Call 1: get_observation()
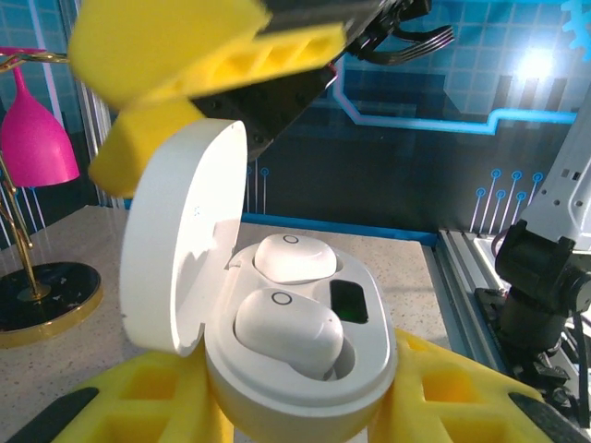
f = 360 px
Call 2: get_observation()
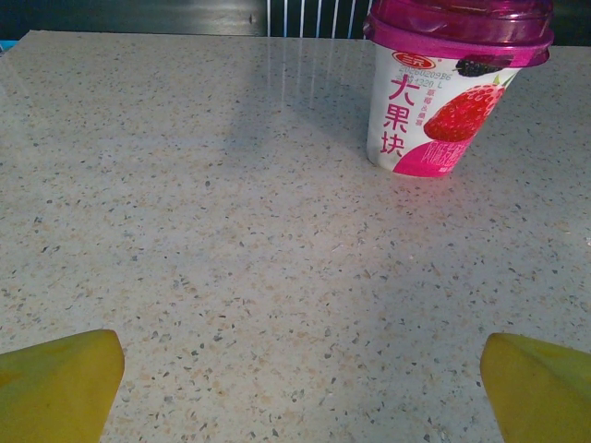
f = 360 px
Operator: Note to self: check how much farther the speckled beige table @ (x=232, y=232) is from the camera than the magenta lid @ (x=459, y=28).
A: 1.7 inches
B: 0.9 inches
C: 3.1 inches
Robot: A
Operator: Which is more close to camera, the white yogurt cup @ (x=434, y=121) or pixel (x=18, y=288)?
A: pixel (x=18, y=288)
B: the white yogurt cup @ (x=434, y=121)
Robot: A
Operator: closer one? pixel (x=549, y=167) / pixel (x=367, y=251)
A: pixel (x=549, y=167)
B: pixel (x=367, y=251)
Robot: B
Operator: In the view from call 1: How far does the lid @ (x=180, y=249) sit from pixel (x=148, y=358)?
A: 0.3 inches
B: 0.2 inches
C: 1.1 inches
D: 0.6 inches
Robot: C
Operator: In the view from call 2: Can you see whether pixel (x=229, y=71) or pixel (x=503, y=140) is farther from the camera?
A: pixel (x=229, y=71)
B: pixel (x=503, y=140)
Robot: A
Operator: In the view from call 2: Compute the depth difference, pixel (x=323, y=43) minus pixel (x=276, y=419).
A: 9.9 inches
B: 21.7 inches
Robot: A
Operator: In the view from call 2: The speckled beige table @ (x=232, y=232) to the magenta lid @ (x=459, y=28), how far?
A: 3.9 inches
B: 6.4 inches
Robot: B
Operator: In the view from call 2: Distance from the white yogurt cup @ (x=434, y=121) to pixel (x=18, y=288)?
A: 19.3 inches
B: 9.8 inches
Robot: B
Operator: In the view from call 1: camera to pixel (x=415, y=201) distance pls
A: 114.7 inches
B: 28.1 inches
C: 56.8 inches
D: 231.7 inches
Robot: B
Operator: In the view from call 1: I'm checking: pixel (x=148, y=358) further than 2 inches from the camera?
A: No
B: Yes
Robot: B
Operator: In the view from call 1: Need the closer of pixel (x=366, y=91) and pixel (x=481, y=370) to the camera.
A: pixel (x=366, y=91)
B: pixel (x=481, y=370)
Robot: B
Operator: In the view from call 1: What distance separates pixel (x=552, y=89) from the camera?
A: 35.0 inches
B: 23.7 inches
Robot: B
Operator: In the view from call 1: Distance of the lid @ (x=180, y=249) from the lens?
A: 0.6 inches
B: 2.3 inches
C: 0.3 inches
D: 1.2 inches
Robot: B
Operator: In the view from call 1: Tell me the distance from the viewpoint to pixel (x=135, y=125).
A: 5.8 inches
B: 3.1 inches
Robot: A
